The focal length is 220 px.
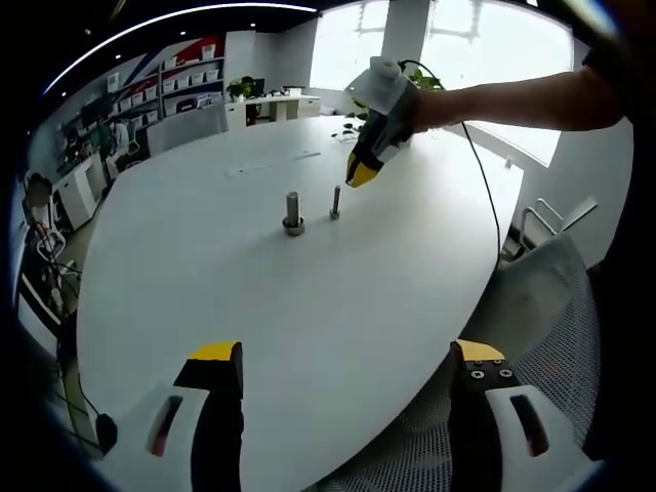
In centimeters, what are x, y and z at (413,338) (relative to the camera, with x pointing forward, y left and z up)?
(22.5, -8.5, -10.1)

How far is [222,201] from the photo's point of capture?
39.1 centimetres

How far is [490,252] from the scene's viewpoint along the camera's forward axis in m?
0.36

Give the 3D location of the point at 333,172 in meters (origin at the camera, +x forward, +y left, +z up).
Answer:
(0.526, 0.015, 0.199)

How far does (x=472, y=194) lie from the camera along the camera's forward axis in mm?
561

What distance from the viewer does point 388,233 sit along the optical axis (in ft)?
1.19

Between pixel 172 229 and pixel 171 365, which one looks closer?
pixel 171 365

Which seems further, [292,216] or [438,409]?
[292,216]

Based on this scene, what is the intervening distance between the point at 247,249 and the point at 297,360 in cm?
18.0

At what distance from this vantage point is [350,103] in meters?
2.81

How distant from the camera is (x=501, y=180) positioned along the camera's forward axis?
77.0 centimetres

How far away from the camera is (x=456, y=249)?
35.1 cm

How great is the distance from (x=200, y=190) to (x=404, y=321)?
19.68 inches

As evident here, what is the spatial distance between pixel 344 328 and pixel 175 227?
35.3 cm

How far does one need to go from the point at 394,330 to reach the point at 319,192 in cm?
31.7

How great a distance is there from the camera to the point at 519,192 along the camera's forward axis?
0.73 m

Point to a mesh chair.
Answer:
[533, 306]

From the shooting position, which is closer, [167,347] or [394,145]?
[167,347]
